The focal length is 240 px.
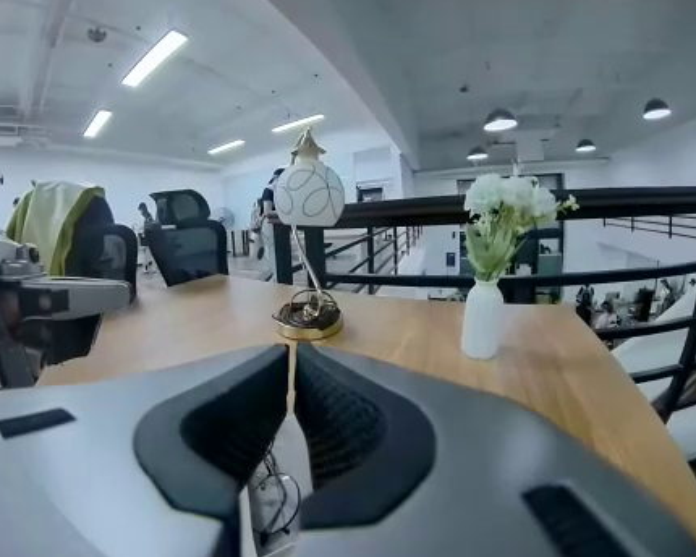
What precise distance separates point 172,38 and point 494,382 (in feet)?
10.08

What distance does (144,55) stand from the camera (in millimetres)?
1261

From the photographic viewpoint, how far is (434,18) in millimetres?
1915

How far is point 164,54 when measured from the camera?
1348mm

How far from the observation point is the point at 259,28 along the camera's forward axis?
6.741ft

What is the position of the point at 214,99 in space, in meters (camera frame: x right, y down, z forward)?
(-2.565, -3.507, 3.501)

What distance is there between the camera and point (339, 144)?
497.6 centimetres

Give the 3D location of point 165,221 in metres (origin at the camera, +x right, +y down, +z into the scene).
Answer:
(-0.830, -0.236, 0.899)

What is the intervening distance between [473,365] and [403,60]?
158.49 inches

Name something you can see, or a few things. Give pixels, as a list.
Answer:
- glasses [274, 496]

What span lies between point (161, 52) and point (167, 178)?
153.37 inches

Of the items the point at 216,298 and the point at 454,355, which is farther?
the point at 216,298

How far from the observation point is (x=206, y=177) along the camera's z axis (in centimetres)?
528.9

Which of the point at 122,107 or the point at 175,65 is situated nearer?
the point at 175,65

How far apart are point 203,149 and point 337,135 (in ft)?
11.85

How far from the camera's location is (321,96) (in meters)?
4.04

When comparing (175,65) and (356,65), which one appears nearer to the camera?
(356,65)

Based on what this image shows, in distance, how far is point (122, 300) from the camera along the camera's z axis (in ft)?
0.57
